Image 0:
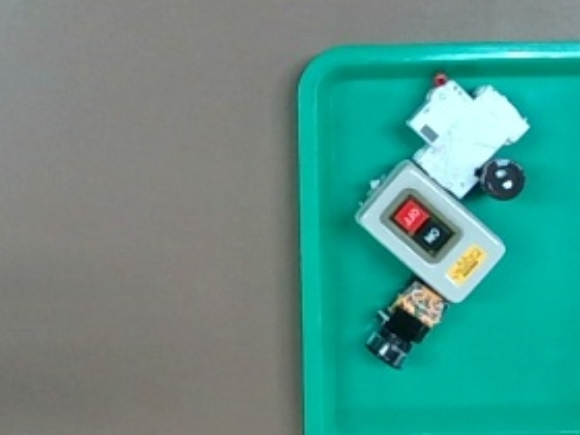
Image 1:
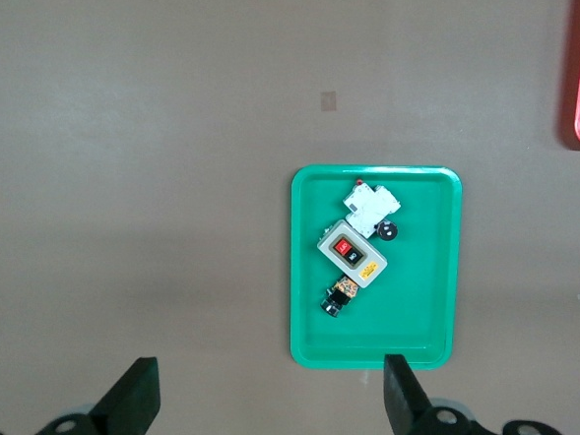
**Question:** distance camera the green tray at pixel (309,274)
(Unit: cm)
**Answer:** ~62.5 cm

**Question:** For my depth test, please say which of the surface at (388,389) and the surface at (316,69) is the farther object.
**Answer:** The surface at (316,69)

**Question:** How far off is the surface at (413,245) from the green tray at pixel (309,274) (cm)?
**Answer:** ~17.4 cm

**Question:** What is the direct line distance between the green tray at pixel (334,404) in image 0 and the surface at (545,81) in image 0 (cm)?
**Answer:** ~29.6 cm

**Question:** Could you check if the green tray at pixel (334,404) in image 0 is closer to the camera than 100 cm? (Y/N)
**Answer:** Y

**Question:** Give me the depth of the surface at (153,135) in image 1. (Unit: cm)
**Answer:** ~60.5 cm

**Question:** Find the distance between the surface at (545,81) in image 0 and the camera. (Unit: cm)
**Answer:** ~60.1 cm

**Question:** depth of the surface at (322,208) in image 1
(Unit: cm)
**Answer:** ~60.9 cm

